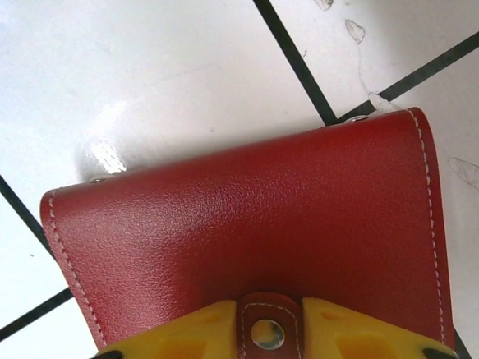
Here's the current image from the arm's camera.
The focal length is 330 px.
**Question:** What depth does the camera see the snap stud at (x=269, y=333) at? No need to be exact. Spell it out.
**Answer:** Nine centimetres.

